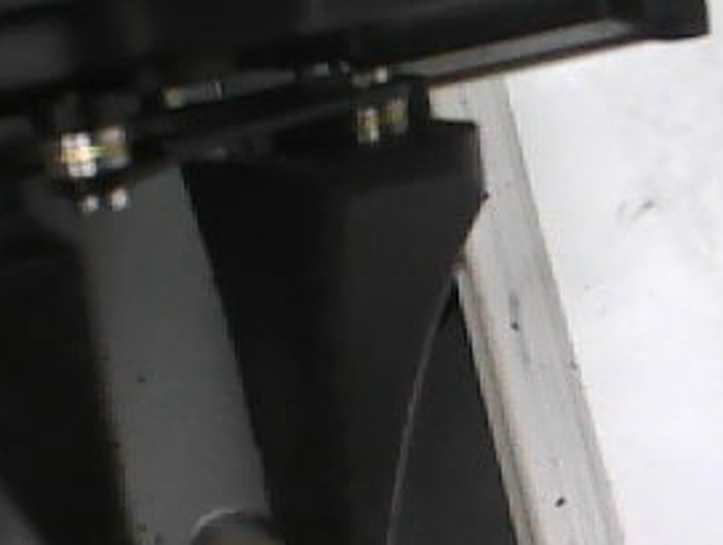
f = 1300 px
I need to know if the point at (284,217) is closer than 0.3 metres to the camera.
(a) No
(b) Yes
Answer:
b
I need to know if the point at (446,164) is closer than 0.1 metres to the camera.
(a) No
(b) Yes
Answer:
a
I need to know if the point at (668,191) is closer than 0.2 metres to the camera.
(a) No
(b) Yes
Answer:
a
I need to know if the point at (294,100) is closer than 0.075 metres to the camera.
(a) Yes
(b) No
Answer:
b
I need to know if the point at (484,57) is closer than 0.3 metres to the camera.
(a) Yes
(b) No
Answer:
a
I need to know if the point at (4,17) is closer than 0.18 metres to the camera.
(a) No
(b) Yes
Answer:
b
